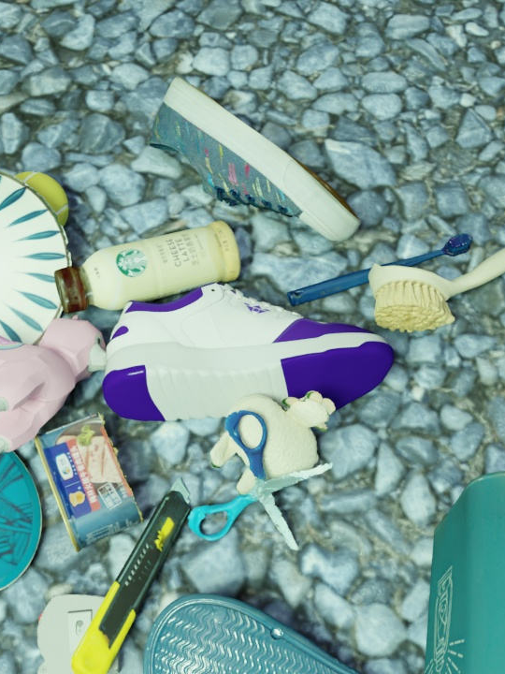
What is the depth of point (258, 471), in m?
0.675
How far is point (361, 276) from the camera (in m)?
0.804
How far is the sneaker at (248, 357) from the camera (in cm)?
74.0
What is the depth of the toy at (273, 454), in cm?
70.2
